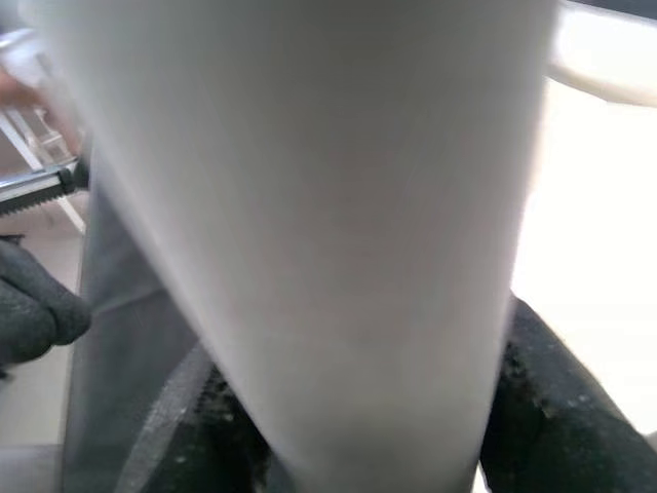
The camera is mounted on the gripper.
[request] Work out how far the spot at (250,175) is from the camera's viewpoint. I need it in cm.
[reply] 4.4 centimetres
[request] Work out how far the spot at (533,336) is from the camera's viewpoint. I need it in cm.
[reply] 6.5 centimetres
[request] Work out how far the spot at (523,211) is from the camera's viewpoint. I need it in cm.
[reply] 4.9 centimetres
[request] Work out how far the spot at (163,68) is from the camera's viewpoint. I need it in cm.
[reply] 4.0 centimetres
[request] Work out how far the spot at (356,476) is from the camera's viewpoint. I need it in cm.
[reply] 5.9 centimetres
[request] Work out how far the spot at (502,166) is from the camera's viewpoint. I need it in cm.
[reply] 4.4 centimetres
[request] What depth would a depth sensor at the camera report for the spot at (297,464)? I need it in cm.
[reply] 6.1 centimetres
